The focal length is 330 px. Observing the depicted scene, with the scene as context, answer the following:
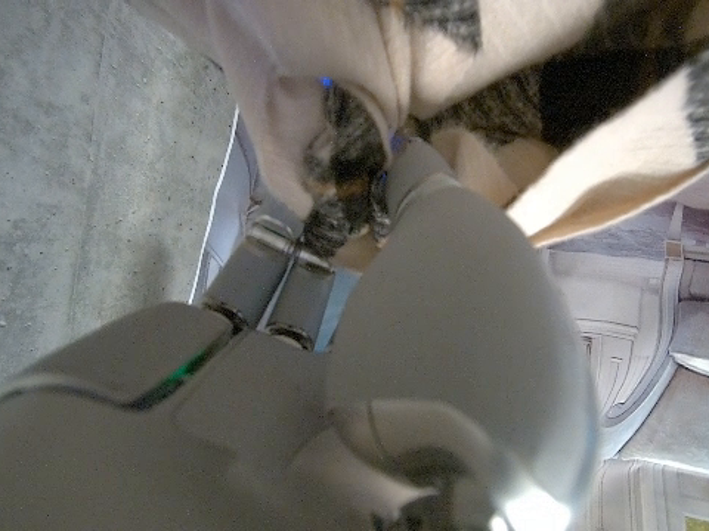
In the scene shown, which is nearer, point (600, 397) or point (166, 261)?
point (600, 397)

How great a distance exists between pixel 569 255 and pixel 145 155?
64.3 cm

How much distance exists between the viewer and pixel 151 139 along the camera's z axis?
553mm

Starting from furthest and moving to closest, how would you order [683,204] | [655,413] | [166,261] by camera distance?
[166,261], [655,413], [683,204]

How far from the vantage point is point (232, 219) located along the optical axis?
0.506 m

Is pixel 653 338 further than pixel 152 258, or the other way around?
pixel 152 258

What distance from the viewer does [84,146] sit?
1.476ft

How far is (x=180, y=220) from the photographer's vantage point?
63.9 cm

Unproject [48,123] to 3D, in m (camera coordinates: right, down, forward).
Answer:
(-0.336, -0.145, 0.405)

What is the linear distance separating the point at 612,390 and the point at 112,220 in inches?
29.15

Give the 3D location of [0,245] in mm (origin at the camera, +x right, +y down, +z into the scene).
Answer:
(-356, -18, 374)

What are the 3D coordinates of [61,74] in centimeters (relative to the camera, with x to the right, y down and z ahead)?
(-32.9, -20.0, 41.4)

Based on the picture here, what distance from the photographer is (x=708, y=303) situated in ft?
1.340

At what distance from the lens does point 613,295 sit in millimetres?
417

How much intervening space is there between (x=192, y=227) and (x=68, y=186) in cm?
24.5

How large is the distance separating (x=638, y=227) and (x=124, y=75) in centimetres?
73.7

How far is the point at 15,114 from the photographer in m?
0.375

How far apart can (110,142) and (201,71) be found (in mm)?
248

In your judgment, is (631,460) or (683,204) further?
(631,460)

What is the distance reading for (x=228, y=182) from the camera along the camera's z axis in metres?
0.491

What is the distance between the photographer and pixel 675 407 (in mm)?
455

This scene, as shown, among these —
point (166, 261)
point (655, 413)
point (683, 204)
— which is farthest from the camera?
point (166, 261)

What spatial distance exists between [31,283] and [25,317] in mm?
35
